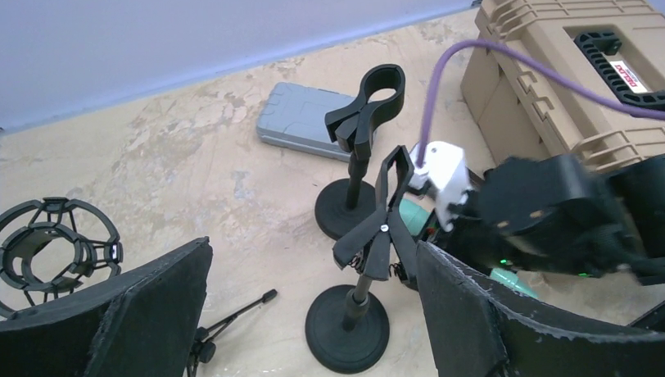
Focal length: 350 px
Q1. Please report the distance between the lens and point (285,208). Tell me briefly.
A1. It's about 55.1 centimeters away.

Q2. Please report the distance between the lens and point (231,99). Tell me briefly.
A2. It's about 67.2 centimeters away.

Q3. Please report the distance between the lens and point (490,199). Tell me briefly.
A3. It's about 25.4 centimeters away.

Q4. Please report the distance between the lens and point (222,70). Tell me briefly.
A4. It's about 71.6 centimeters away.

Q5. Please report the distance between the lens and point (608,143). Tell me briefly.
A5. It's about 37.3 centimeters away.

